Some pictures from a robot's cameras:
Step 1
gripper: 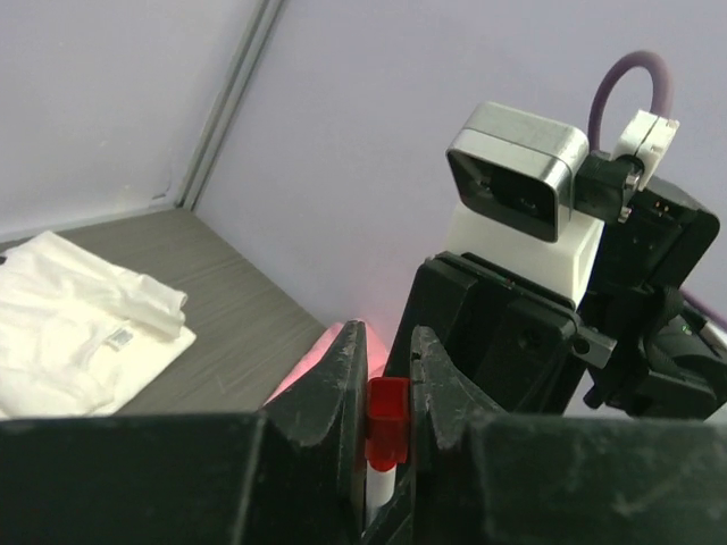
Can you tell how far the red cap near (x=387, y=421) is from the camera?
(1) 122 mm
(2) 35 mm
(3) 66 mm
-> 1
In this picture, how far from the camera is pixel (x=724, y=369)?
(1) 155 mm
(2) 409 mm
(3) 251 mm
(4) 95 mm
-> 3
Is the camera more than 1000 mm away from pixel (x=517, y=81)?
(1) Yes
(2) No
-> 2
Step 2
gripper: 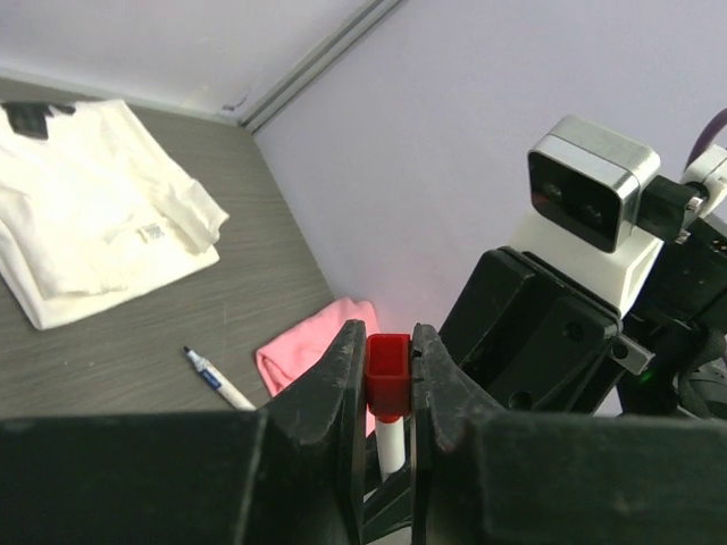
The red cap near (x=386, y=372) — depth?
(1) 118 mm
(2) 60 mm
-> 1
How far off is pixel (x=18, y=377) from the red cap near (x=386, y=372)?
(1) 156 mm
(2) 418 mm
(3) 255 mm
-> 2
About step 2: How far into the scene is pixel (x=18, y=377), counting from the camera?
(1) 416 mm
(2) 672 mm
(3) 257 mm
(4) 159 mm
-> 1
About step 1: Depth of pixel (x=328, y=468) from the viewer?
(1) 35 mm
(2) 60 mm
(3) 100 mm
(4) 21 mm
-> 2
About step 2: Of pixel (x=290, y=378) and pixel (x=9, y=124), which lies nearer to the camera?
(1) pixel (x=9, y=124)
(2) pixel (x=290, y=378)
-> 1
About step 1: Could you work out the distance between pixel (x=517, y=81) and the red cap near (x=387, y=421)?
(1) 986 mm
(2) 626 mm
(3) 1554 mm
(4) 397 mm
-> 2
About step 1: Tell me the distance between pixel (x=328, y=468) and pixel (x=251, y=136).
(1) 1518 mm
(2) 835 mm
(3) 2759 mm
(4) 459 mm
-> 2
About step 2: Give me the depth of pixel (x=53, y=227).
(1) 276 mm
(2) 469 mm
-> 2
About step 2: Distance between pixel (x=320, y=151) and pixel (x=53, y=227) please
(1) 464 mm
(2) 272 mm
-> 1
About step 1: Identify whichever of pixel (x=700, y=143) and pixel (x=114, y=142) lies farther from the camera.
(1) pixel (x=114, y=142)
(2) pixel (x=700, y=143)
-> 1
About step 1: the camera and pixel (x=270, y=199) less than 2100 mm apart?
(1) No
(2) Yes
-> 2
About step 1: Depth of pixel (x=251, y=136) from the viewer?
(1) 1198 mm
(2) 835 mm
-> 2
